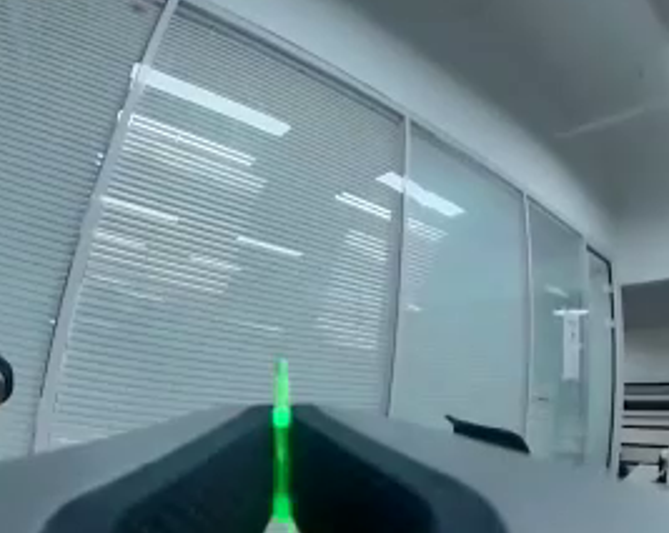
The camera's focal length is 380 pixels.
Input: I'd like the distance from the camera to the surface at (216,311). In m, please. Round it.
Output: I'd say 1.0 metres.
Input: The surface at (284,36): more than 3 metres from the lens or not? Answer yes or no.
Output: No.
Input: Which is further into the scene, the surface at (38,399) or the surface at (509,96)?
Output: Looks like the surface at (509,96).
